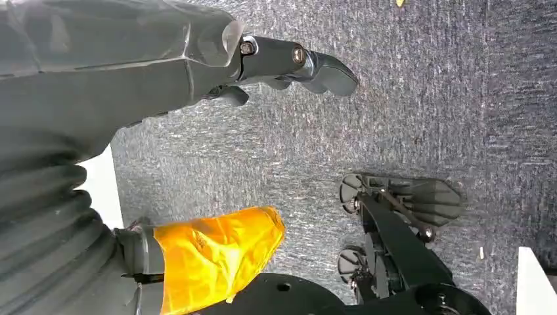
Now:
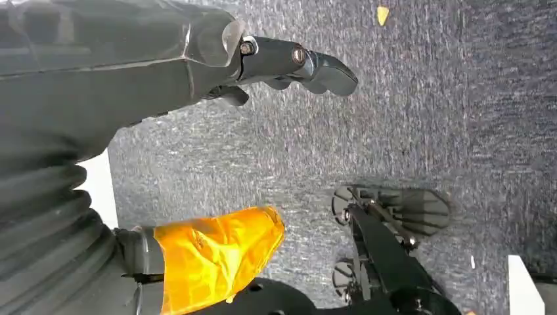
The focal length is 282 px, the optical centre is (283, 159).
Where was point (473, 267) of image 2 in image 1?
[482, 257]
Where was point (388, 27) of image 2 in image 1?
[406, 8]
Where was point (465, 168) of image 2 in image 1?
[480, 159]
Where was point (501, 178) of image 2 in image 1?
[517, 169]
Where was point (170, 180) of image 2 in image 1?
[173, 164]
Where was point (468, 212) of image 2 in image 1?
[480, 204]
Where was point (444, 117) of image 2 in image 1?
[461, 105]
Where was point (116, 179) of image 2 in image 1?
[118, 161]
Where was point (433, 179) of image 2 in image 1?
[445, 169]
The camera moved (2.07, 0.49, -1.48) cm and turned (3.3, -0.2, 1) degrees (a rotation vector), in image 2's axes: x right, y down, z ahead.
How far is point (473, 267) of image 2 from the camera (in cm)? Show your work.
Match in image 1: (482, 257)
Lens distortion: small
Without the rotation = (482, 257) rotated by (-3.3, 0.2, -1) degrees = (490, 272)
Parallax in x = 490 − 473 = 17 px
Pixels from centre = 490 − 283 = 207 px
Depth = (focal length × move right − pixels from centre × move ahead) ÷ parallax = (282 × 2.07 − 207 × (-1.48)) ÷ 17 = (583.74 − (-306.36)) ÷ 17 = 890.1 ÷ 17 = 52.4 cm
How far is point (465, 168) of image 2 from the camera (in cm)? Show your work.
Match in image 1: (480, 159)
Lens distortion: small
Without the rotation = (480, 159) rotated by (-3.3, 0.2, -1) degrees = (482, 172)
Parallax in x = 482 − 465 = 17 px
Pixels from centre = 482 − 283 = 199 px
Depth = (focal length × move right − pixels from centre × move ahead) ÷ parallax = (282 × 2.07 − 199 × (-1.48)) ÷ 17 = (583.74 − (-294.52)) ÷ 17 = 878.26 ÷ 17 = 51.7 cm
